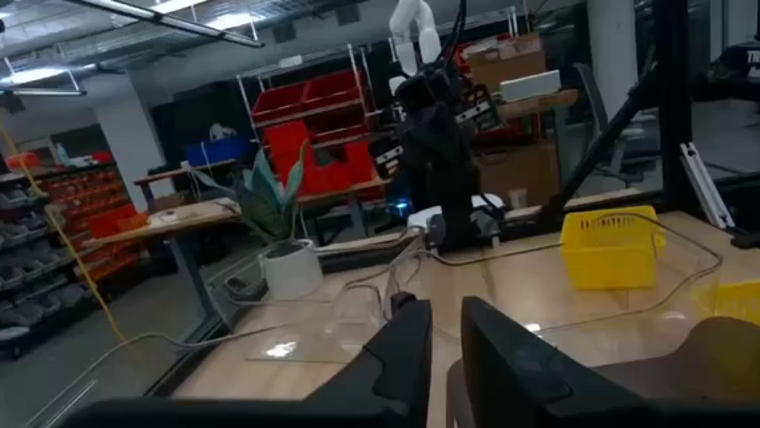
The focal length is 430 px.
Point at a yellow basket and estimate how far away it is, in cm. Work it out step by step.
Pixel: (607, 266)
Opposite edges: (563, 252), (663, 245)
Size in pixels = √((663 − 563)² + (252 − 245)²) = 100 px
Physical size ≈ 11.3 cm
Depth = focal length × physical size ÷ size in pixels = 430 × 11.3 ÷ 100 = 48.6 cm
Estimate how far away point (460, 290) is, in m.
0.619
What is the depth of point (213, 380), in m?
0.515
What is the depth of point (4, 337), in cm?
350.8
